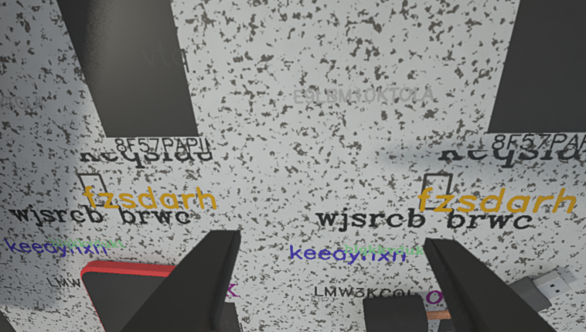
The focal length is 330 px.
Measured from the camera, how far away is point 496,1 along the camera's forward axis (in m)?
0.11

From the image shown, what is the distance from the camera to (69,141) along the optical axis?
0.522 feet

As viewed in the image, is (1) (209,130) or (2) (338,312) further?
(2) (338,312)

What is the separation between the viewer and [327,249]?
0.577 ft

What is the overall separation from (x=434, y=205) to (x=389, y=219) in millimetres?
22

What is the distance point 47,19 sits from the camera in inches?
5.22

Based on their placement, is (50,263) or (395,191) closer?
(395,191)

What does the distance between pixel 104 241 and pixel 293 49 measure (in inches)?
5.95

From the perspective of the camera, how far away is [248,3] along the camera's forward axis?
0.12m

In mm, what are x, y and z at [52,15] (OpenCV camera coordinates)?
(-93, -59, 132)

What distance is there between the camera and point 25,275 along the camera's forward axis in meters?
0.21

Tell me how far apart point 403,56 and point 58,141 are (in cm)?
16.0

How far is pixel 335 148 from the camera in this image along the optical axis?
5.78 inches

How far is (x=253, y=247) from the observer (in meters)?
0.18

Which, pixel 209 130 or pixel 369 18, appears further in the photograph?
pixel 209 130

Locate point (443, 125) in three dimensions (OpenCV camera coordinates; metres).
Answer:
(0.063, -0.017, 0.137)

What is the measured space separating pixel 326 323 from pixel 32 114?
7.63 inches
